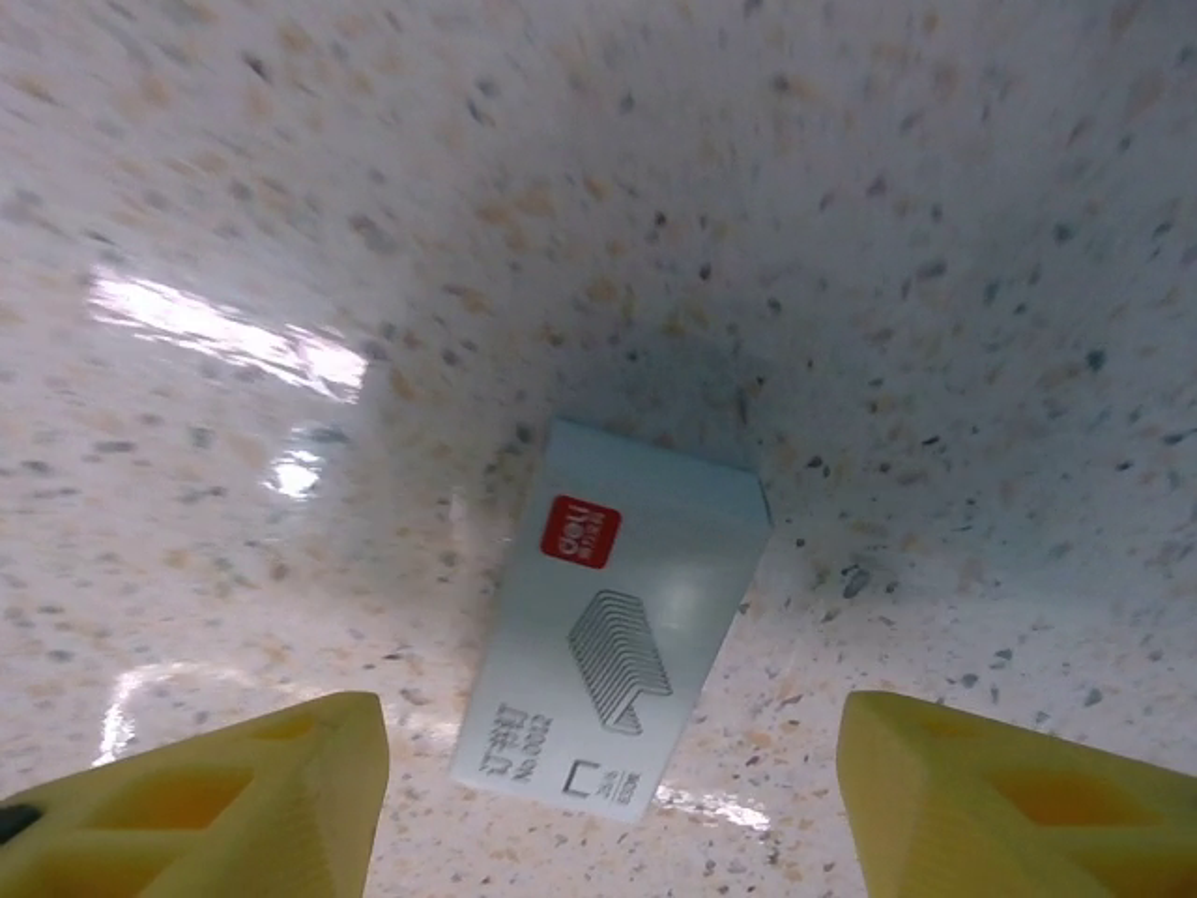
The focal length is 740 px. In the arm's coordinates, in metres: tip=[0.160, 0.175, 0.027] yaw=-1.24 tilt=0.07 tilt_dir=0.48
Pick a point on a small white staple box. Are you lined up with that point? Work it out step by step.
Small white staple box: pixel (608, 646)
Going straight down, the gripper lands at: (612, 688)
Error right in the picture ≈ -0.001 m
Error up in the picture ≈ 0.008 m
Picture right, in the arm's axes = (cos(yaw), sin(yaw)) = (cos(-1.24), sin(-1.24)) = (0.325, -0.946)
Picture up, in the arm's axes = (-sin(yaw), cos(yaw)) = (0.946, 0.325)
Move = error right * picture right + error up * picture up = -0.001 * (0.325, -0.946) + 0.008 * (0.946, 0.325) = (0.007, 0.004) m
Goal = tip + move = (0.160, 0.175) + (0.007, 0.004) = (0.167, 0.179) m
Length of the move = sqrt(0.007^2 + 0.004^2) = 0.008 m
Lined up (within 0.02 m)? 0.008 < 0.02, so yes
